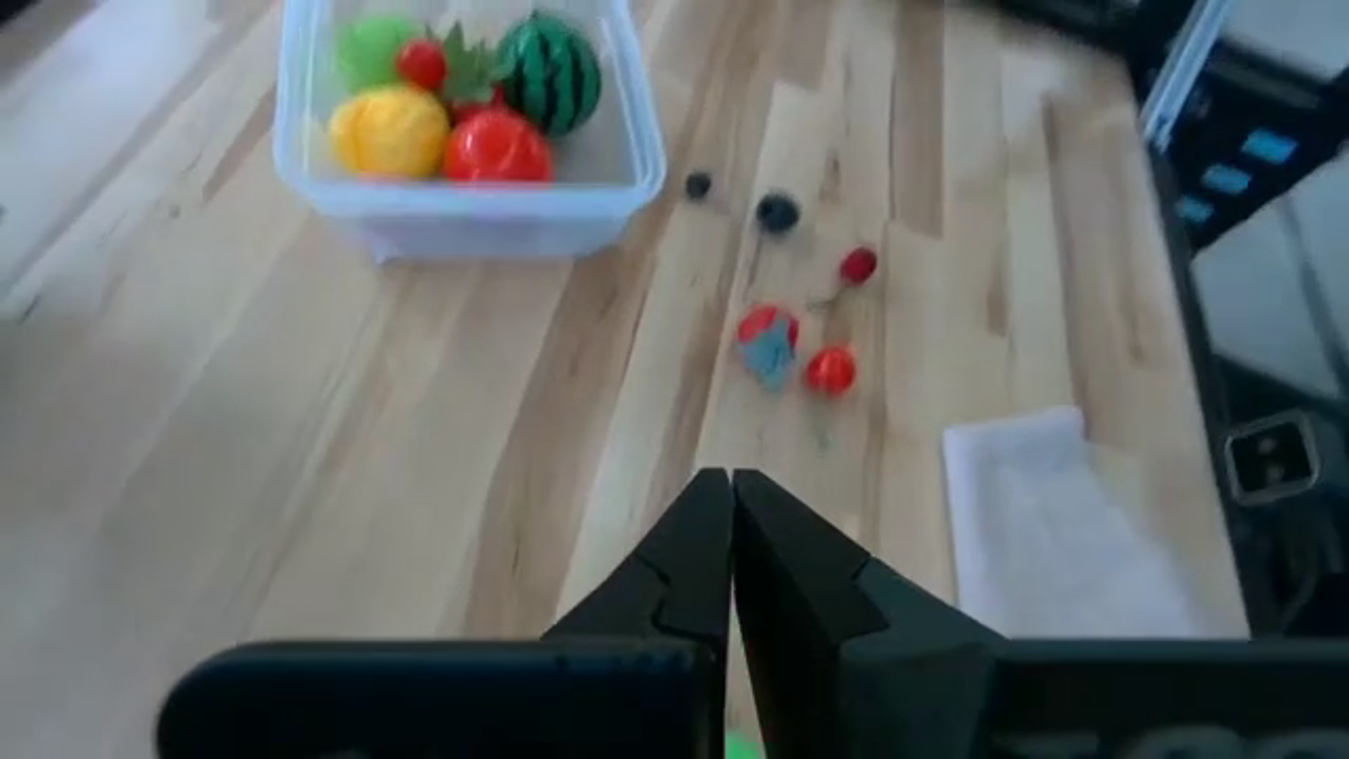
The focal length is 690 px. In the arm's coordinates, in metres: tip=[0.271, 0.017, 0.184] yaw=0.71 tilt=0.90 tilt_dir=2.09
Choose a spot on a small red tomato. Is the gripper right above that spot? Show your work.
Small red tomato: at (498, 146)
Where the gripper would land: (594, 671)
Offset right in the picture ~ -0.069 m
Offset up in the picture ~ 0.236 m
Picture right, in the arm's axes = (cos(yaw), sin(yaw)) = (cos(0.71), sin(0.71)) = (0.758, 0.652)
Picture up, in the arm's axes = (-sin(yaw), cos(yaw)) = (-0.652, 0.758)
Move = offset right * picture right + offset up * picture up = -0.069 * (0.758, 0.652) + 0.236 * (-0.652, 0.758) = (-0.206, 0.134) m
Target = tip + move = (0.271, 0.017) + (-0.206, 0.134) = (0.065, 0.151) m
Distance to move = sqrt((-0.206)**2 + 0.134**2) = 0.246 m
Lined up (within 0.02 m)? 0.246 >= 0.02, so no
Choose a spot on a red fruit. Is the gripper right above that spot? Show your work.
Red fruit: at (418, 62)
Where the gripper would land: (594, 671)
Offset right in the picture ~ -0.115 m
Offset up in the picture ~ 0.278 m
Picture right, in the arm's axes = (cos(yaw), sin(yaw)) = (cos(0.71), sin(0.71)) = (0.758, 0.652)
Picture up, in the arm's axes = (-sin(yaw), cos(yaw)) = (-0.652, 0.758)
Move = offset right * picture right + offset up * picture up = -0.115 * (0.758, 0.652) + 0.278 * (-0.652, 0.758) = (-0.268, 0.136) m
Target = tip + move = (0.271, 0.017) + (-0.268, 0.136) = (0.003, 0.153) m
Distance to move = sqrt((-0.268)**2 + 0.136**2) = 0.301 m
Lined up (within 0.02 m)? 0.301 >= 0.02, so no
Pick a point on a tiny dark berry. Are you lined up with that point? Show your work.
Tiny dark berry: at (700, 180)
Where the gripper would land: (594, 671)
Offset right in the picture ~ 0.045 m
Offset up in the picture ~ 0.275 m
Picture right, in the arm's axes = (cos(yaw), sin(yaw)) = (cos(0.71), sin(0.71)) = (0.758, 0.652)
Picture up, in the arm's axes = (-sin(yaw), cos(yaw)) = (-0.652, 0.758)
Move = offset right * picture right + offset up * picture up = 0.045 * (0.758, 0.652) + 0.275 * (-0.652, 0.758) = (-0.145, 0.238) m
Target = tip + move = (0.271, 0.017) + (-0.145, 0.238) = (0.126, 0.255) m
Distance to move = sqrt((-0.145)**2 + 0.238**2) = 0.279 m
Lined up (within 0.02 m)? 0.279 >= 0.02, so no
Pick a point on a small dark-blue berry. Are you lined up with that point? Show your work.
Small dark-blue berry: at (780, 213)
Where the gripper would land: (594, 671)
Offset right in the picture ~ 0.093 m
Offset up in the picture ~ 0.252 m
Picture right, in the arm's axes = (cos(yaw), sin(yaw)) = (cos(0.71), sin(0.71)) = (0.758, 0.652)
Picture up, in the arm's axes = (-sin(yaw), cos(yaw)) = (-0.652, 0.758)
Move = offset right * picture right + offset up * picture up = 0.093 * (0.758, 0.652) + 0.252 * (-0.652, 0.758) = (-0.094, 0.252) m
Target = tip + move = (0.271, 0.017) + (-0.094, 0.252) = (0.177, 0.269) m
Distance to move = sqrt((-0.094)**2 + 0.252**2) = 0.269 m
Lined up (within 0.02 m)? 0.269 >= 0.02, so no
